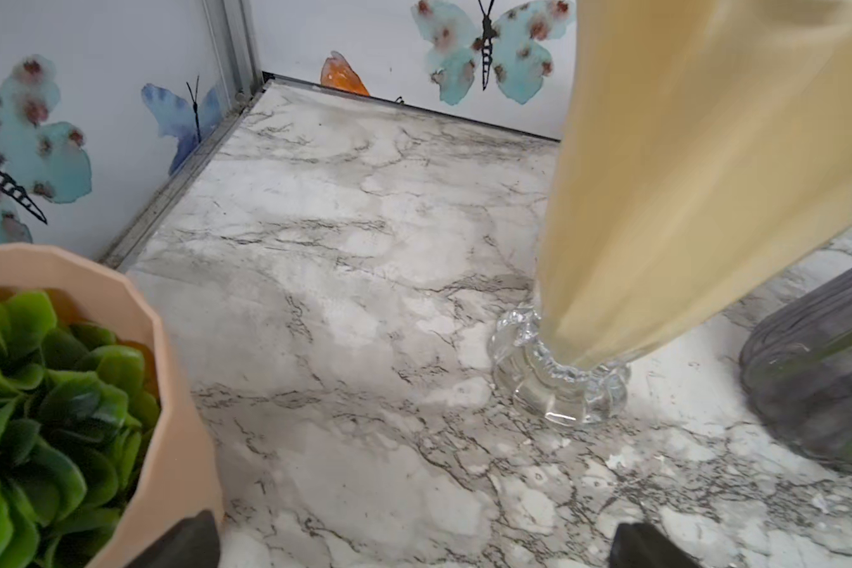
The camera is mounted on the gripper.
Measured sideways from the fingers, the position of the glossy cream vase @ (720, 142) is 0.076 meters right.
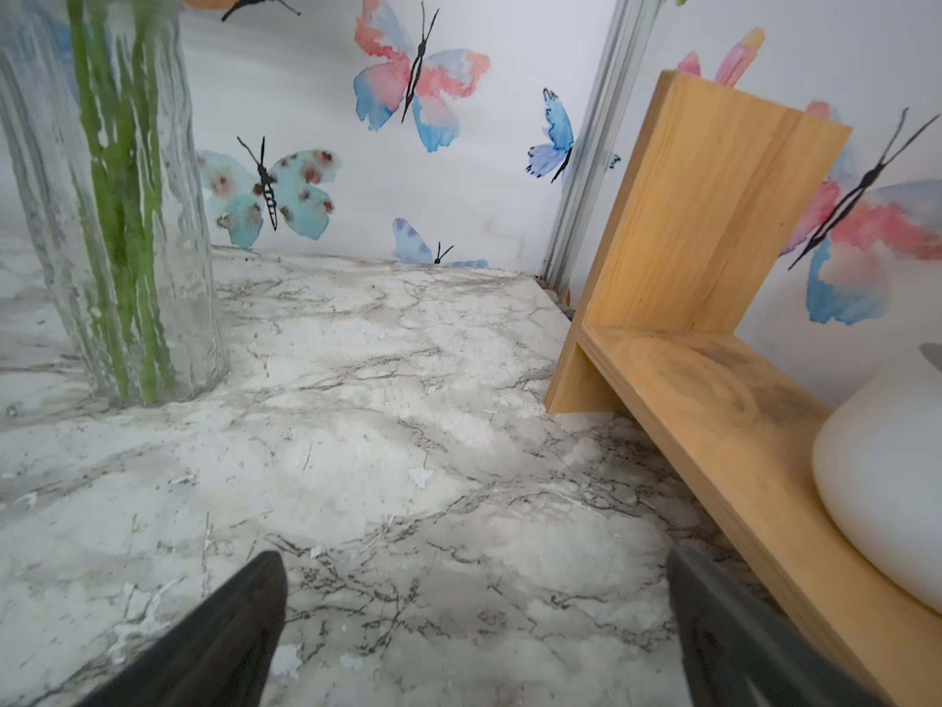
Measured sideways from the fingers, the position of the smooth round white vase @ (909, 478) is 0.163 meters right.
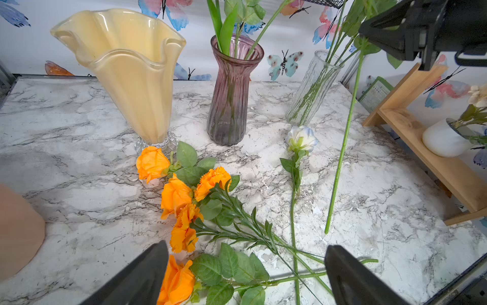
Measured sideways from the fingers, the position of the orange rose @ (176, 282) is 0.092 meters left.
